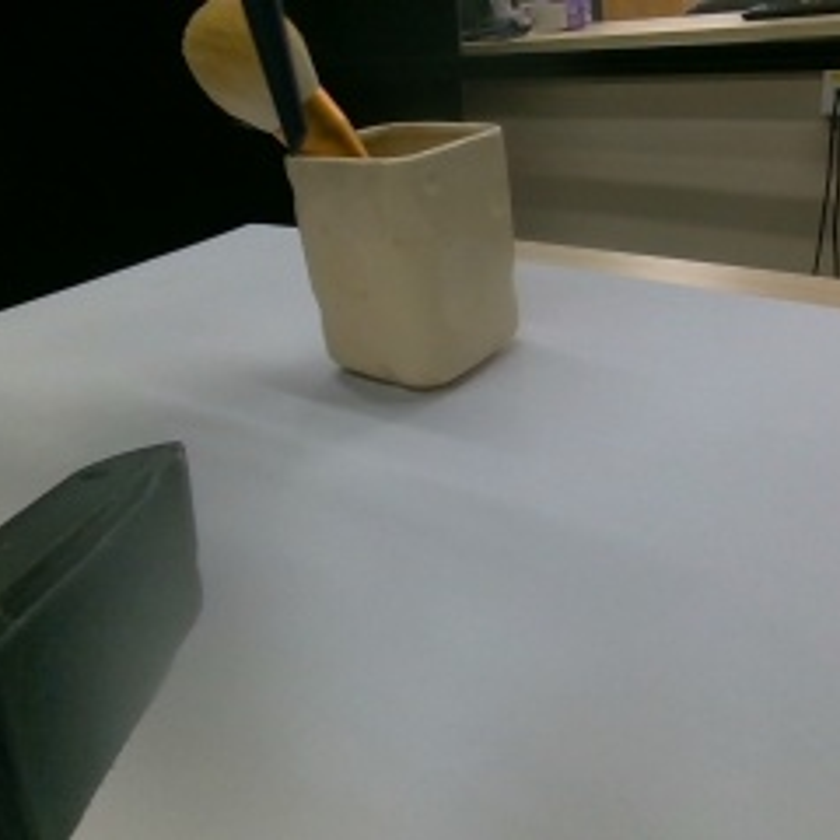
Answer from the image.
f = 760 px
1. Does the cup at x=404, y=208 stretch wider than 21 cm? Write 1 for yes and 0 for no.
0
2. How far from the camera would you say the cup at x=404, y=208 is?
31.2 cm
